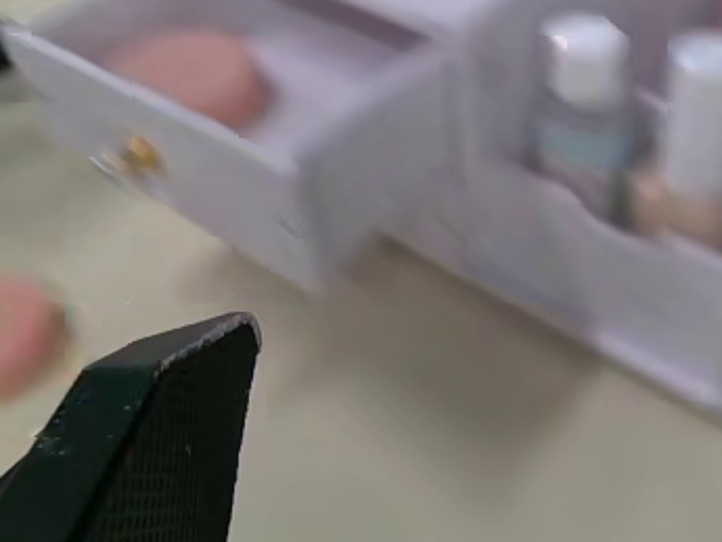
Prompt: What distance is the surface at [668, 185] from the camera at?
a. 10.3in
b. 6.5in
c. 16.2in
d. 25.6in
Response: a. 10.3in

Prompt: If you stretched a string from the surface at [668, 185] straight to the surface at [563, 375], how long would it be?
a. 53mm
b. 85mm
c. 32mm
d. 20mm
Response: b. 85mm

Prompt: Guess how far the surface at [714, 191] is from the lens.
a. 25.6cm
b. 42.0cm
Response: a. 25.6cm

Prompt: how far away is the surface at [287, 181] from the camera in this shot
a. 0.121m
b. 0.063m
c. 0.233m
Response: c. 0.233m

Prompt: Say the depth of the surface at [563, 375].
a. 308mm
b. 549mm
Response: a. 308mm

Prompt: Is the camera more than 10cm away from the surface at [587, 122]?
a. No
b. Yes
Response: b. Yes

